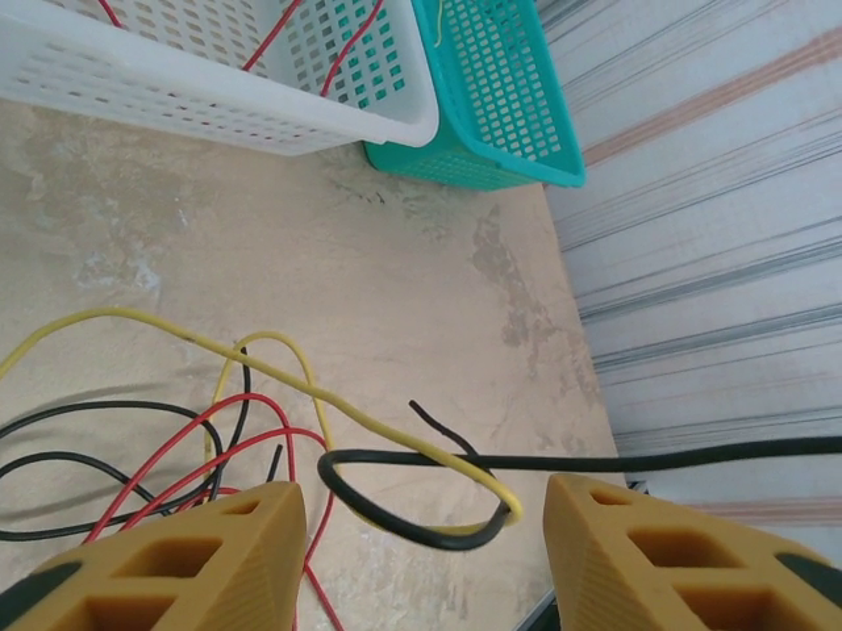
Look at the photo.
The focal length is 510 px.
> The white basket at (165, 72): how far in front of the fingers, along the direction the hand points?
13.6 centimetres.
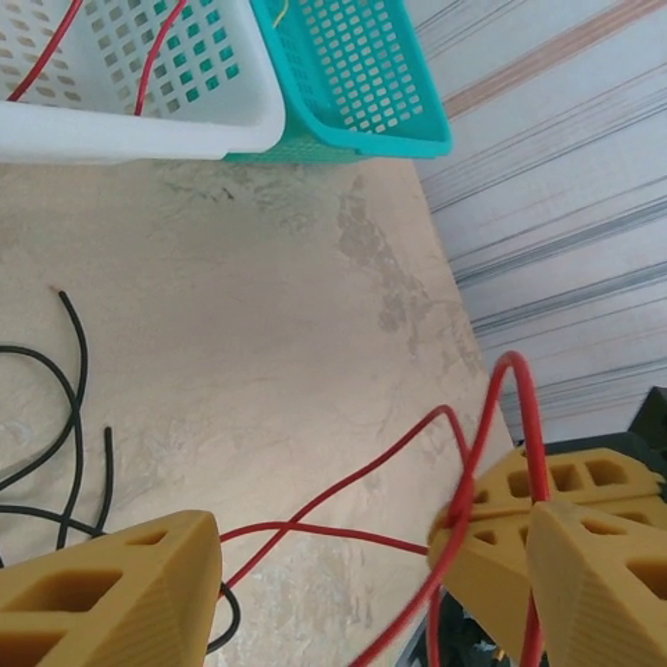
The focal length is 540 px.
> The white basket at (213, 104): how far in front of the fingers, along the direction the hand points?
25.6 centimetres.
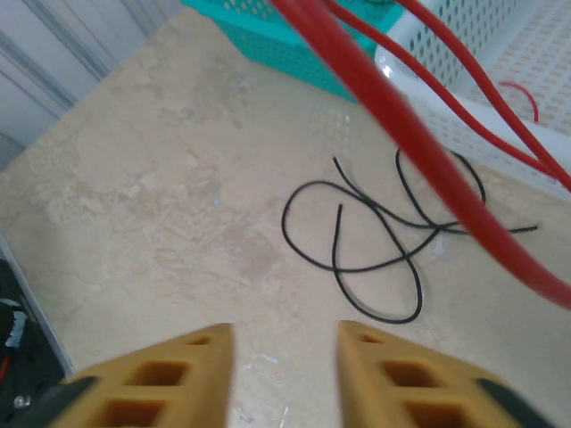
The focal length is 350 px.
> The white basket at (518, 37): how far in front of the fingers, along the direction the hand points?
32.8 centimetres.
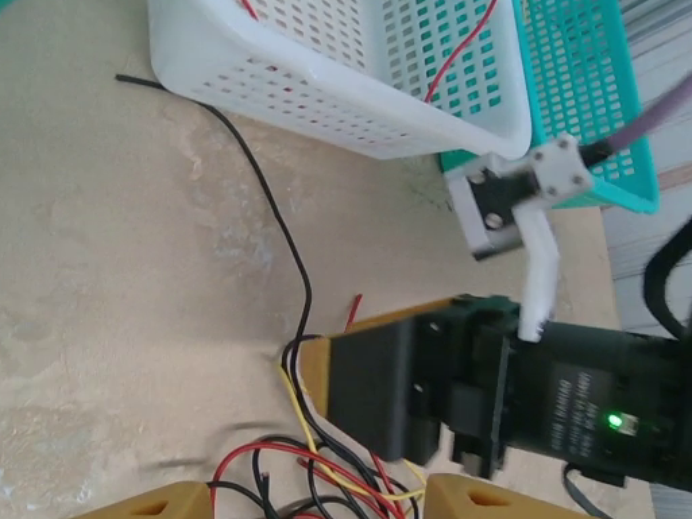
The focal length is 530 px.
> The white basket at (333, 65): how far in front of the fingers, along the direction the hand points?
18.5 centimetres.
